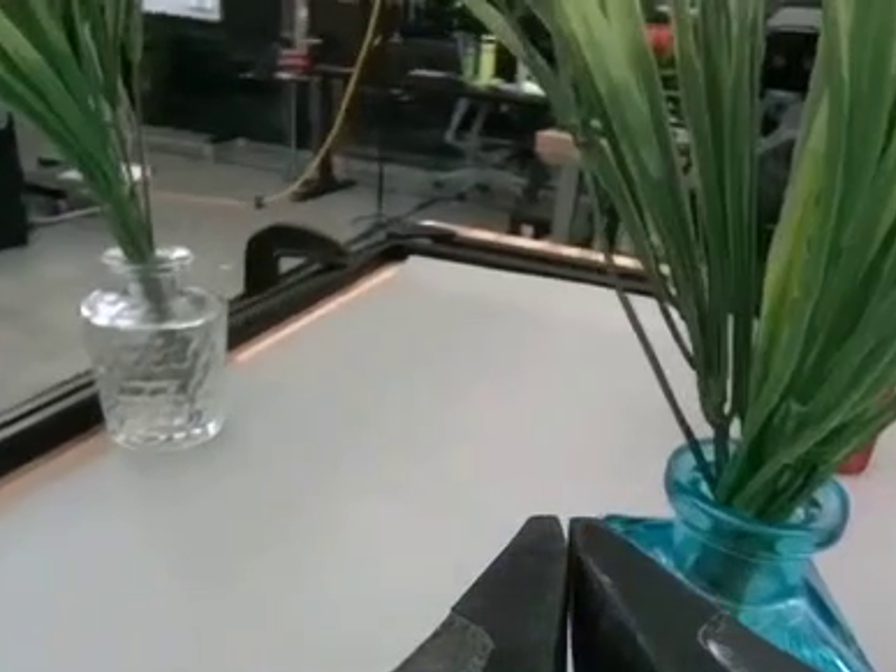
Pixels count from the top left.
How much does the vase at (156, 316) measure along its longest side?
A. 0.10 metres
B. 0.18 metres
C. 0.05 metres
A.

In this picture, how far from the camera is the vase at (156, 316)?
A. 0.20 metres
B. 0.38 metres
B.

